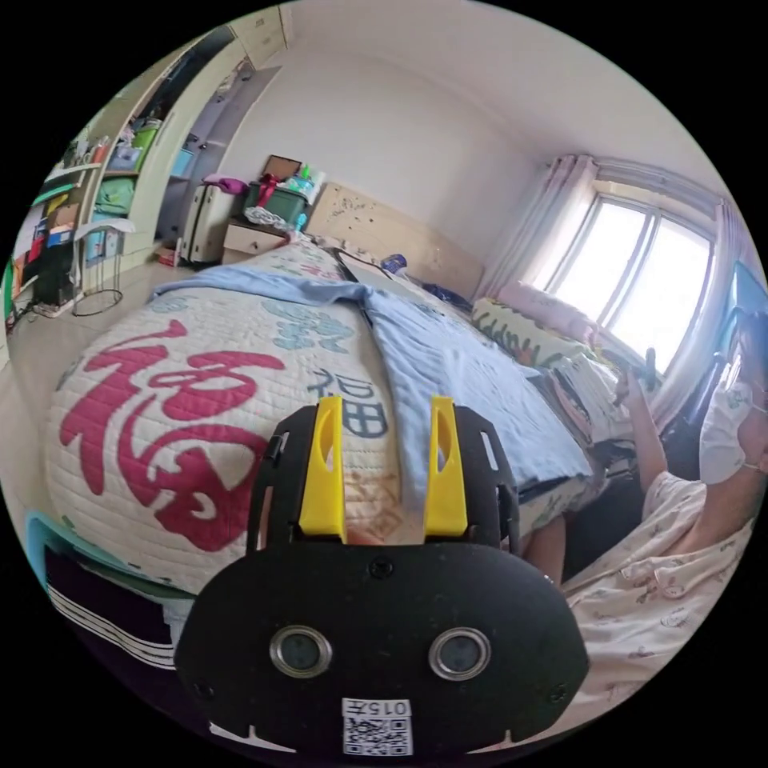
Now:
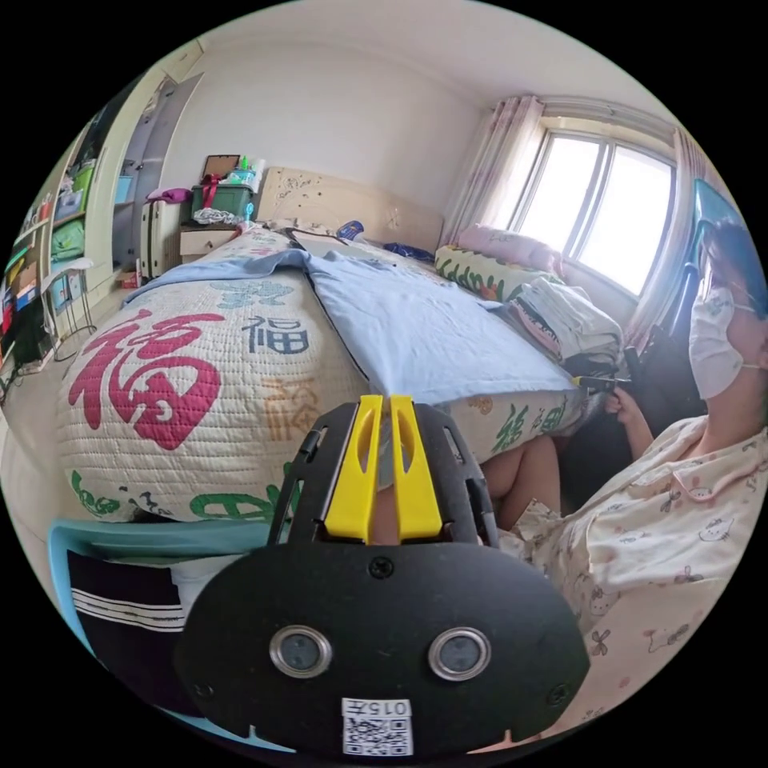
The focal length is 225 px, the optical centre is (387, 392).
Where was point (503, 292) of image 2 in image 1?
[537, 357]
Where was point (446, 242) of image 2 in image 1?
[484, 292]
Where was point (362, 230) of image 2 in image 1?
[404, 264]
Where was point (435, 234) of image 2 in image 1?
[473, 282]
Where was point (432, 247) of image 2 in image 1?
[468, 295]
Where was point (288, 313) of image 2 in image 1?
[354, 369]
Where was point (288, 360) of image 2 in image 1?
[365, 447]
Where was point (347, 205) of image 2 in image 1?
[395, 237]
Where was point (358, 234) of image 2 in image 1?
[400, 269]
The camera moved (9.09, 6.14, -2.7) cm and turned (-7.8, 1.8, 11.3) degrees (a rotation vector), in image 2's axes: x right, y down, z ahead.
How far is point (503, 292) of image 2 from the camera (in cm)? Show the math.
In image 1: (537, 357)
Lens distortion: too large to triangulate
Depth by eye ~ 110.9 cm
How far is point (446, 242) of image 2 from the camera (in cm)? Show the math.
In image 1: (484, 292)
Lens distortion: too large to triangulate
Depth by eye ~ 212.4 cm
